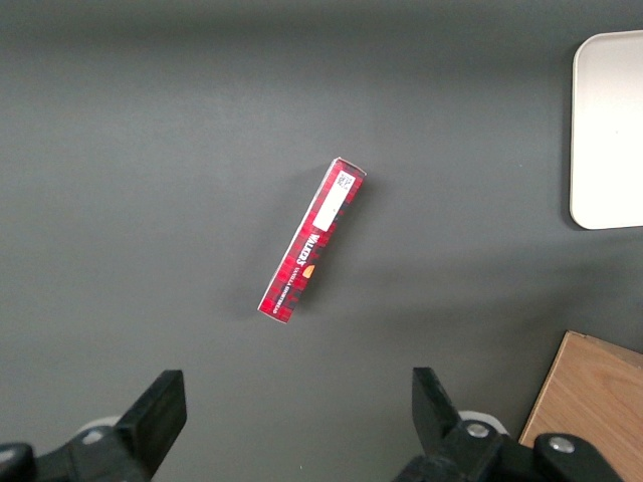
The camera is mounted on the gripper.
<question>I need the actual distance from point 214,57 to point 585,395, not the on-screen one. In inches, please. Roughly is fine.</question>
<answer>The distance is about 26 in.</answer>
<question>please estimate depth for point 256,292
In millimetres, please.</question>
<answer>I'd estimate 571 mm.</answer>
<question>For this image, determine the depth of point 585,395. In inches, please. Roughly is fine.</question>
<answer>Roughly 20 in from the viewpoint.</answer>
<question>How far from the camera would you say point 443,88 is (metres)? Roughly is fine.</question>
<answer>Around 0.53 m.</answer>
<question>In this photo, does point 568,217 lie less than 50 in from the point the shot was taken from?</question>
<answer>Yep</answer>
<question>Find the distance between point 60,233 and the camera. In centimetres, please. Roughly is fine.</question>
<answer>I'd say 55 cm.</answer>
